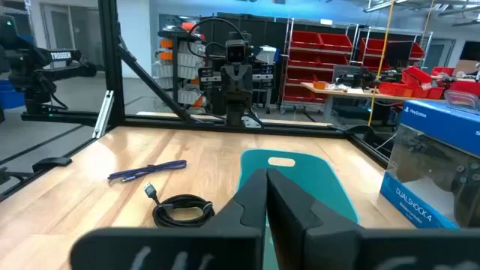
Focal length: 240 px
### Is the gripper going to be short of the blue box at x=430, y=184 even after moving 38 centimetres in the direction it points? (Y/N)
N

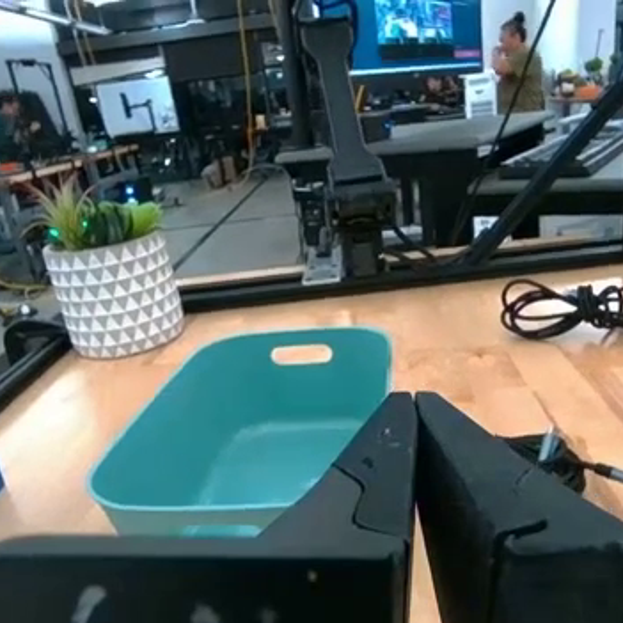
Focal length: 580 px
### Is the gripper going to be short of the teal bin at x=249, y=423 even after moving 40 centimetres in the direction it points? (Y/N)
N

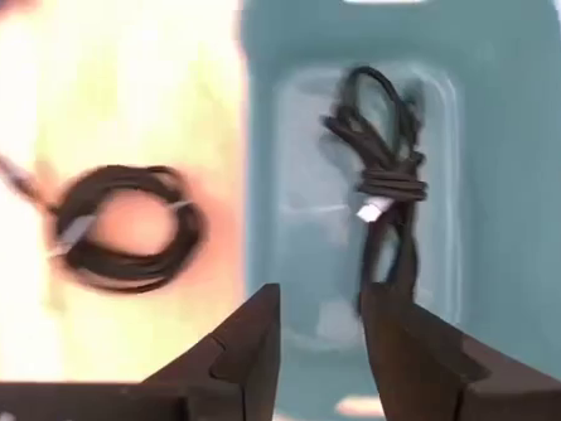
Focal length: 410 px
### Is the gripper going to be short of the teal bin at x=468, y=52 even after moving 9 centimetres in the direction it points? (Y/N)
Y

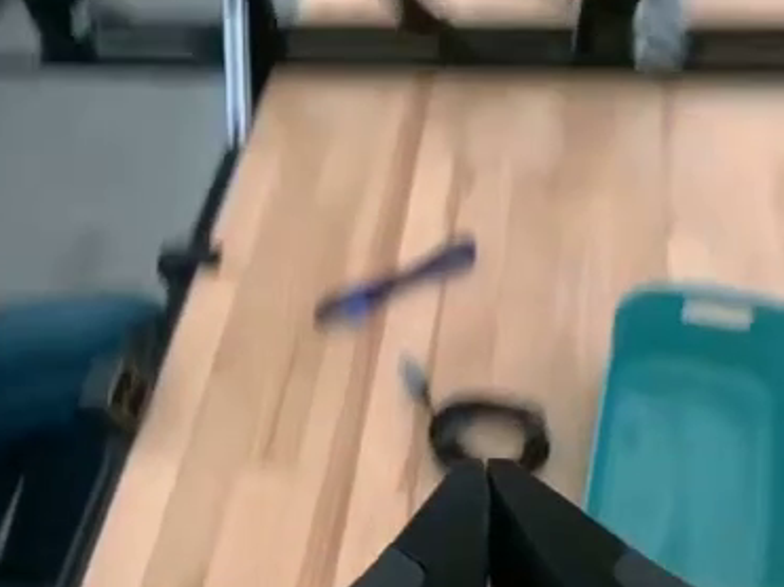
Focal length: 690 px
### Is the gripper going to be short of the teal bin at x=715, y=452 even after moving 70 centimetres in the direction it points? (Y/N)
N

